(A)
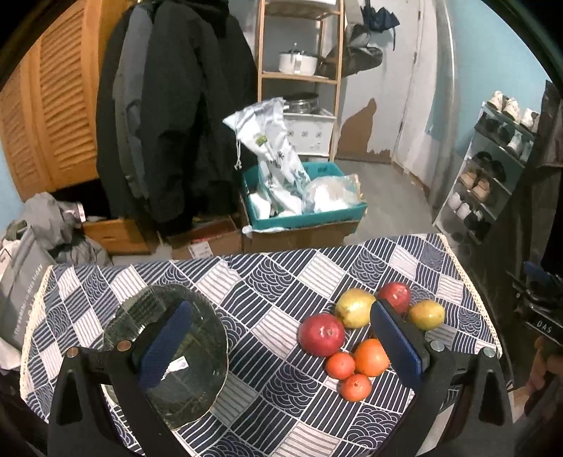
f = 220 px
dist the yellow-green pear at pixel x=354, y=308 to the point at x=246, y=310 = 176 mm
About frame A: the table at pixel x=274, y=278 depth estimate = 405 mm
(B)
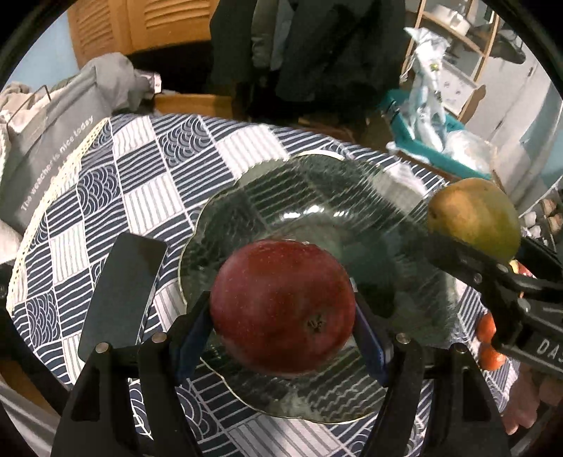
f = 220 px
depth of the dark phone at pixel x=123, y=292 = 173 mm
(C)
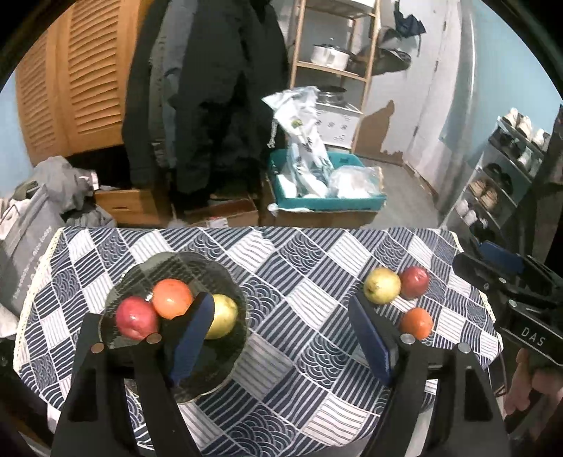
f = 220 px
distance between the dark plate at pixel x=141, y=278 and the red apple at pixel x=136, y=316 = 119 mm
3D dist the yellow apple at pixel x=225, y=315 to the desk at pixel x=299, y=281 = 152 mm
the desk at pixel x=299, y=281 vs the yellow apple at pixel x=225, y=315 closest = The yellow apple
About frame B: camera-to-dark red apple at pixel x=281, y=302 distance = 73 mm
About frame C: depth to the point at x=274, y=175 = 622 mm
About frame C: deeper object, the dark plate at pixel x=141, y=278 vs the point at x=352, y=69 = The point at x=352, y=69
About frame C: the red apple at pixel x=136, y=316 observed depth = 239 mm
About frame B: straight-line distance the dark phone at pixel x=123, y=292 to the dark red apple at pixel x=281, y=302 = 191 mm
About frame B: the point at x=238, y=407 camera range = 140 mm
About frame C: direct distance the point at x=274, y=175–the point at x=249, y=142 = 130 mm
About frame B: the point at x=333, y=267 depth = 90 mm
